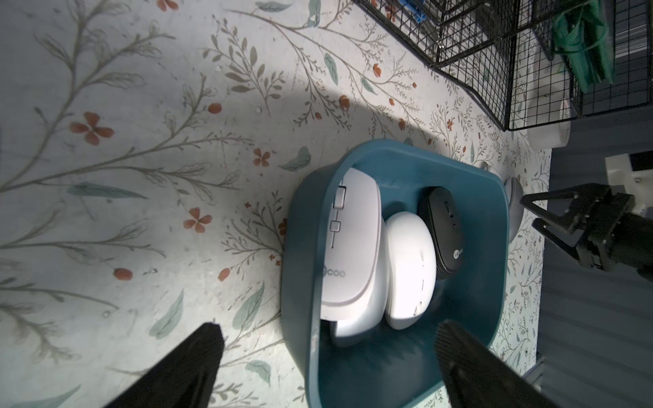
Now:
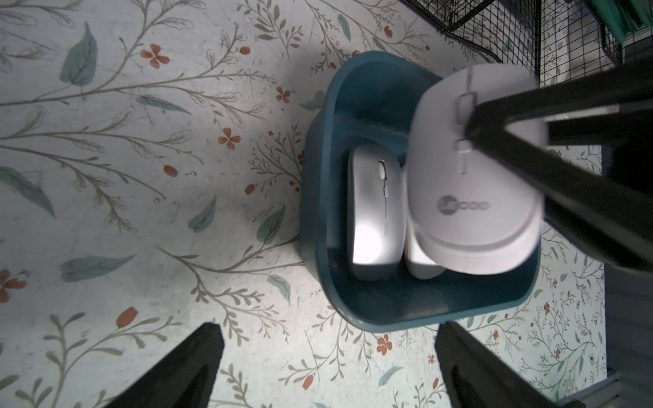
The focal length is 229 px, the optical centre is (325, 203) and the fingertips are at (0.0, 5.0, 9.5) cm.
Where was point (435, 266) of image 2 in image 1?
[413, 317]
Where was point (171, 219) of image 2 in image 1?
[127, 331]
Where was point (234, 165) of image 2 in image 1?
[204, 250]
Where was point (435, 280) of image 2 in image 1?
[412, 329]
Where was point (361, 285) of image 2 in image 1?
[344, 352]
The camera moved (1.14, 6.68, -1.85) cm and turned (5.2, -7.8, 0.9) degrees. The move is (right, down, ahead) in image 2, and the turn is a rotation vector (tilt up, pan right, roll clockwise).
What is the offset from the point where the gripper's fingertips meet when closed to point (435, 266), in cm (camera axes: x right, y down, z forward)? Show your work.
Same point in image 1: (413, 317)
Lens distortion: small
With the camera's turn undone = (413, 317) rotated by (-5.2, 7.8, -0.9) degrees = (459, 351)
Shift in y = 351 − 266 = 85 px
Pixels from centre = 351 − 203 = 148 px
Depth = (focal length × move down − pixels from centre × move ahead) ÷ shift = (229 × 6.68 − 148 × (-1.85)) ÷ 85 = (1529.72 − (-273.8)) ÷ 85 = 1803.52 ÷ 85 = 21.2 cm
Right of the camera ≈ 10.3 cm
Down from the camera ≈ 5.4 cm
From the fingertips = (right, down, depth) − fingertips = (10.3, 5.4, 21.2) − (0.0, 5.0, 9.5) = (10.3, 0.4, 11.7) cm
Would closing now pinch that exact spot? no
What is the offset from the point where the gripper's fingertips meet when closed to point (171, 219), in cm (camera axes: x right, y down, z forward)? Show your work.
Same point in image 1: (127, 331)
Lens distortion: small
With the camera's turn undone = (127, 331) rotated by (-5.2, 7.8, -0.9) degrees = (169, 348)
Shift in y = 348 − 219 = 129 px
Pixels from centre = 348 − 203 = 145 px
Depth = (focal length × move down − pixels from centre × move ahead) ÷ shift = (229 × 6.68 − 145 × (-1.85)) ÷ 129 = (1529.72 − (-268.25)) ÷ 129 = 1797.97 ÷ 129 = 13.9 cm
Right of the camera = (x − centre x) × depth ÷ focal length = (171 − 325) × 13.9 ÷ 229 = -9.3 cm
Down from the camera = (y − centre y) × depth ÷ focal length = (219 − 203) × 13.9 ÷ 229 = 1.0 cm
From the fingertips = (right, down, depth) − fingertips = (-9.3, 1.0, 13.9) − (0.0, 5.0, 9.5) = (-9.3, -4.0, 4.4) cm
Would closing now pinch that exact spot? no
